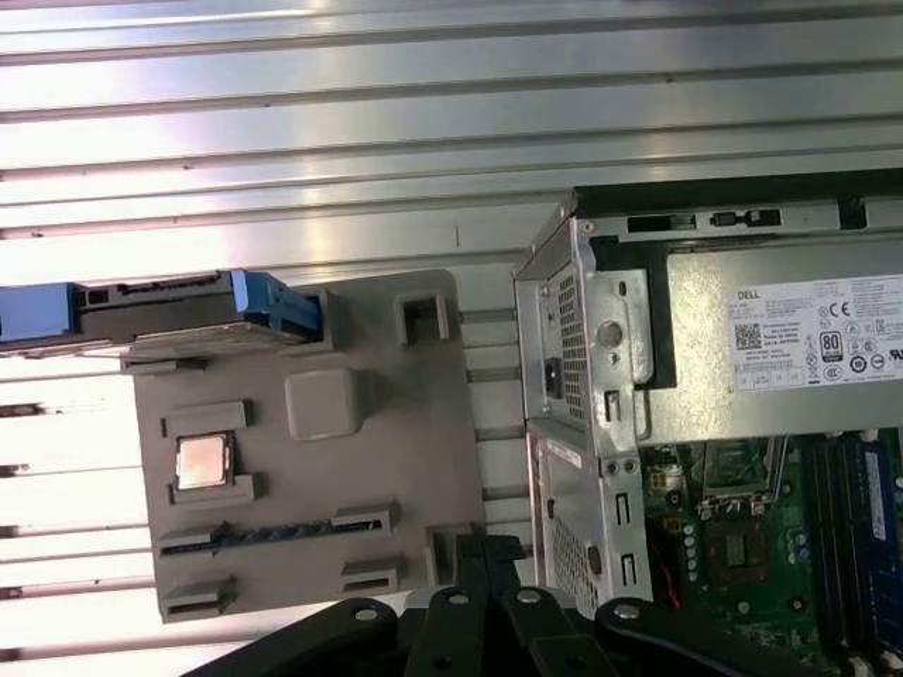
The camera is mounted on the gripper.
Give your best guess for how wide the processor chip is. No need to be exact.
=> around 3 cm
Estimate depth: the tray. No need to be exact.
=> around 37 cm
Can you tell how far the disk is from the camera? No need to be exact.
=> around 22 cm
